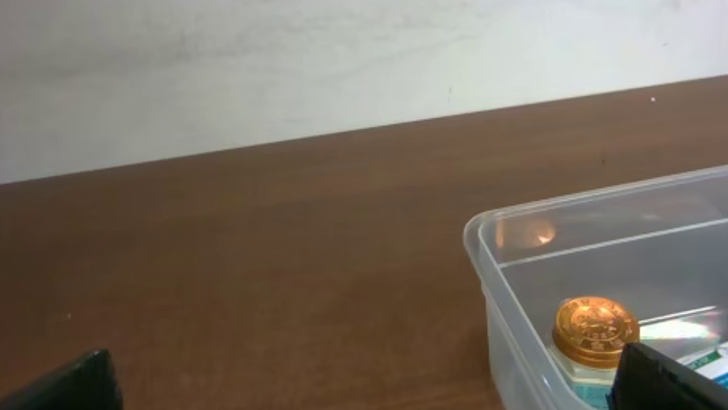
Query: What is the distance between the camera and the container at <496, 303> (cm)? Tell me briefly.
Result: 20.9 cm.
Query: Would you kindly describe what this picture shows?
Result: The picture shows a brown wooden surface against a whitish wall, with a see-through plastic bin on the right holding a jar-like item with a shiny gold or orange lid, and dark gripper tips at the lower edges.
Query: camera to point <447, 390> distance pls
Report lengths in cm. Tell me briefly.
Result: About 29.0 cm.
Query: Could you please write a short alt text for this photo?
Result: A clear plastic bin with a few items inside sits on a brown wooden surface beside a pale wall.
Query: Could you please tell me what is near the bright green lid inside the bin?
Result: The round lid inside the bin is actually gold or orange rather than bright green, and there is some packaging with white, green and blue on it nearby.
